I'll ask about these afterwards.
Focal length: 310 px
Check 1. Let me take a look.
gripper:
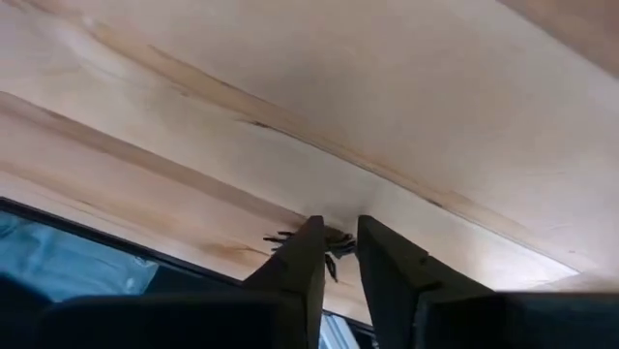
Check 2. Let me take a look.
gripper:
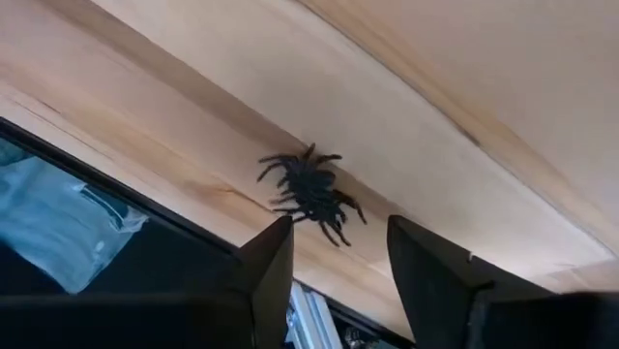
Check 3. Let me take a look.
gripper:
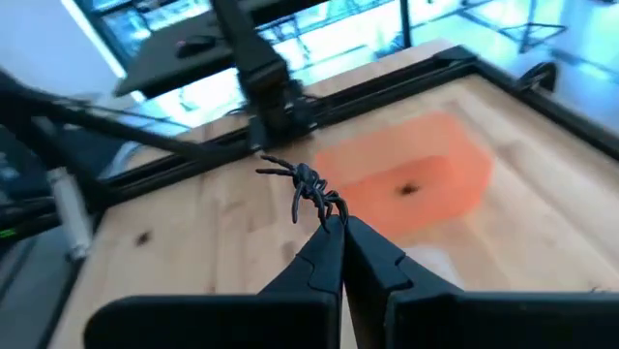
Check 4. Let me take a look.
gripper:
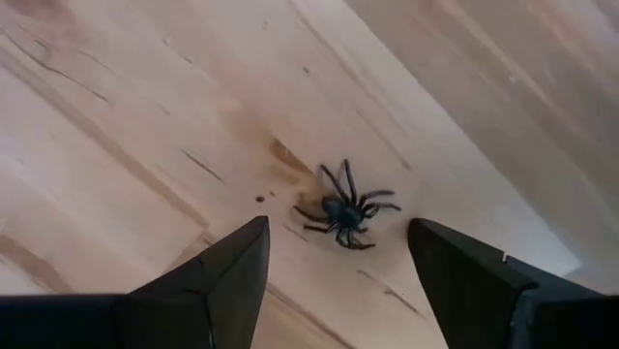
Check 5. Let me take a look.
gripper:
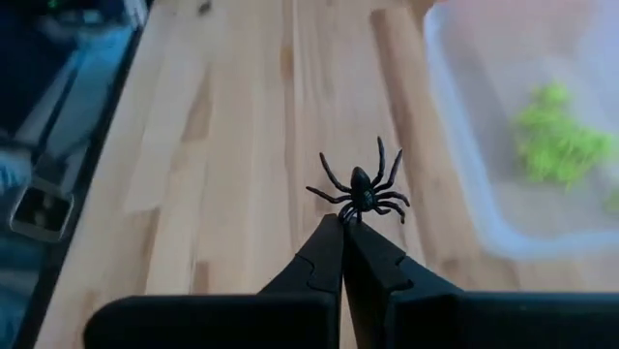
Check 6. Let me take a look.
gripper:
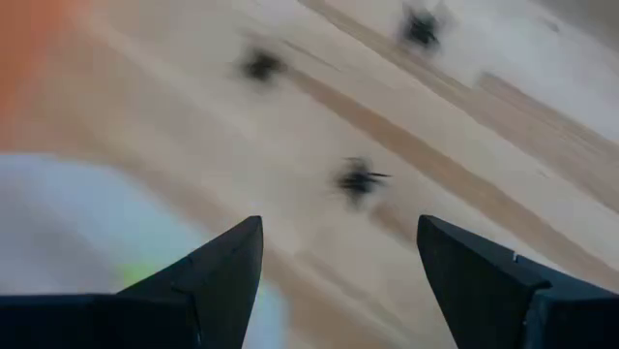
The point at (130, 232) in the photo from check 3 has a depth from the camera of 51.8cm.
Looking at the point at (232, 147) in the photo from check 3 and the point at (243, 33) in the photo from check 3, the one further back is the point at (232, 147) in the photo from check 3.
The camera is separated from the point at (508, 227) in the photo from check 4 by 10.7cm.
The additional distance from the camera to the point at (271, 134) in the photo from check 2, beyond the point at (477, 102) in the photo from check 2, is 2.8cm.
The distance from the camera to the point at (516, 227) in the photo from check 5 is 21.0cm.
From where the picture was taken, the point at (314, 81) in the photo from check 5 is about 32.2cm away.
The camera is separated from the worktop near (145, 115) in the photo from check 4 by 11.1cm.
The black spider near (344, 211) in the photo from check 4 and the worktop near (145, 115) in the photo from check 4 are 7.8cm apart.
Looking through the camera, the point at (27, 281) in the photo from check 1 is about 41.8cm away.
